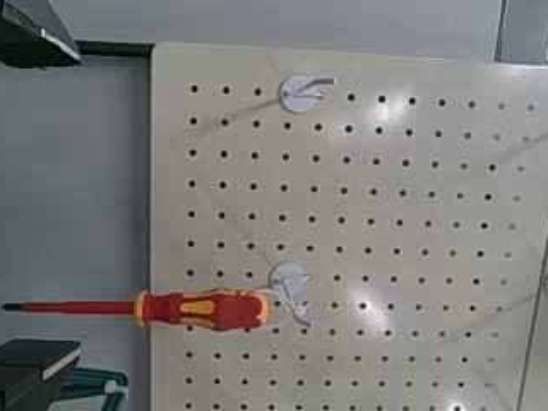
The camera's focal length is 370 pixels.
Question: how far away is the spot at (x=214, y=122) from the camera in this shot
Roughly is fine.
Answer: 34 cm.

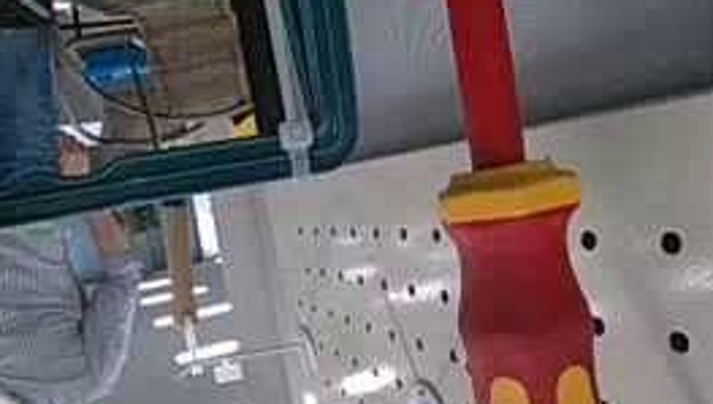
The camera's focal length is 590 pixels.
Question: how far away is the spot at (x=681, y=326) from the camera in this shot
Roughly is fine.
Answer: 17 cm.

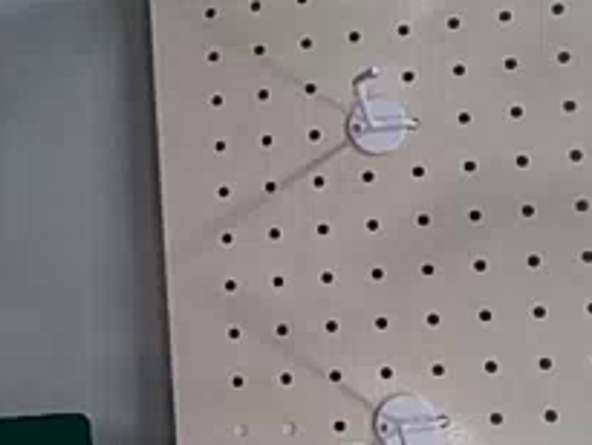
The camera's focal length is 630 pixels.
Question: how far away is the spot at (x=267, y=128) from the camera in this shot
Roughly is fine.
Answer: 39 cm.

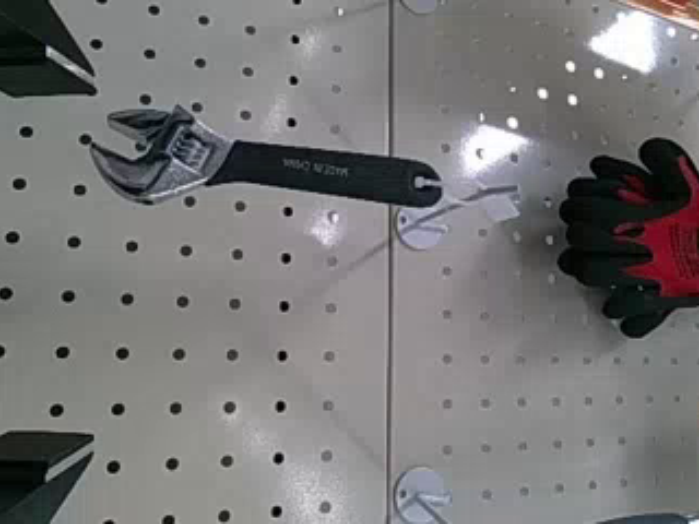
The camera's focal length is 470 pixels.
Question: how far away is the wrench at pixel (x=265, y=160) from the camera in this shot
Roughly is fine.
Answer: 20 cm.

